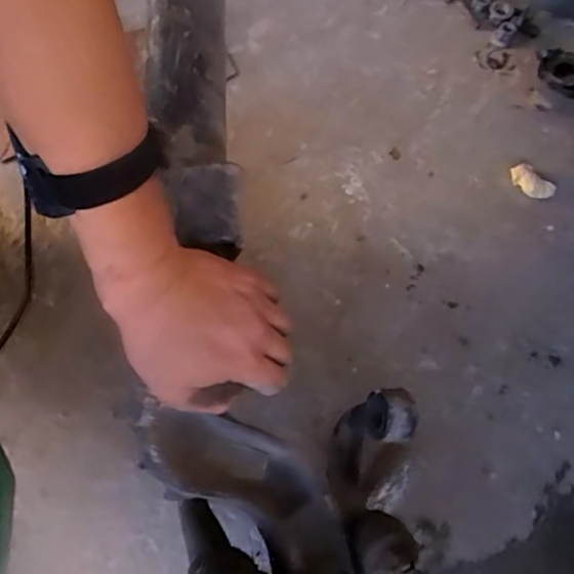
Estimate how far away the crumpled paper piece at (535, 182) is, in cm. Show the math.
Edges: (512, 167), (550, 197)
Actual size ≈ 5.6 cm
Size in the image = √((550 − 512)² + (197 − 167)²) = 48 px
Focal length ≈ 570 px
Depth = focal length × actual size ÷ size in the image = 570 × 5.6 ÷ 48 = 66.5 cm
